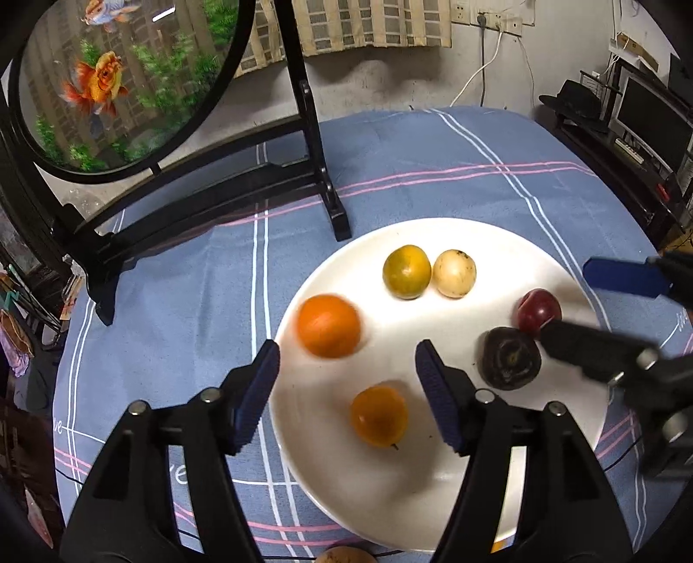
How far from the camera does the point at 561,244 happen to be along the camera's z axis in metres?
0.21

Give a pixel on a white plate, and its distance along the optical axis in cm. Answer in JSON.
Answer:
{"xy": [432, 483], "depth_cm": 12.8}

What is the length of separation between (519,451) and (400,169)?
315 mm

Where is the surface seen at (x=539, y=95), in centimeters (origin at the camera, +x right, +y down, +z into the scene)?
(85.0, -78.7, 72.4)

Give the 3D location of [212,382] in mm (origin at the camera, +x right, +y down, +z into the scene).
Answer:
(-112, 91, 191)

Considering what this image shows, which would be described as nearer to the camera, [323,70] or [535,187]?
[535,187]

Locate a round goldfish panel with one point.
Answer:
[117,82]

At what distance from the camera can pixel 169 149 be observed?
0.663 feet

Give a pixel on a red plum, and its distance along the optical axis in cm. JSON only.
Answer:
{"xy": [537, 310], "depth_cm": 15.5}

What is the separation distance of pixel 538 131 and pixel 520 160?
183 millimetres

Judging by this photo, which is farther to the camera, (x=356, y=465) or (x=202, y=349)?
(x=202, y=349)

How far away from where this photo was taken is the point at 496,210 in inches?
9.69

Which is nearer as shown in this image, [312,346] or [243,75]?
[312,346]

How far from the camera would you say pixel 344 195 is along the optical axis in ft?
0.98

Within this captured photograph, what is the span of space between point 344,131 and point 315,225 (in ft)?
0.66

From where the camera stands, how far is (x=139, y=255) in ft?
0.98

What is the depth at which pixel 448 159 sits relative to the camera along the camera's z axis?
0.30 metres

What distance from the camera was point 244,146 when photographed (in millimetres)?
229

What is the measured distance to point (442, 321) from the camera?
19.8 centimetres

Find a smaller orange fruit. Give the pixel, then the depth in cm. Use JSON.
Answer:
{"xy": [379, 415], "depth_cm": 13.6}

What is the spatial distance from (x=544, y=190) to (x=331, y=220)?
0.875 ft

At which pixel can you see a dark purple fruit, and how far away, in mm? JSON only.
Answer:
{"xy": [509, 357], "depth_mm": 150}

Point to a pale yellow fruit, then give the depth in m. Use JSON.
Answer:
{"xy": [454, 273], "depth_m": 0.186}
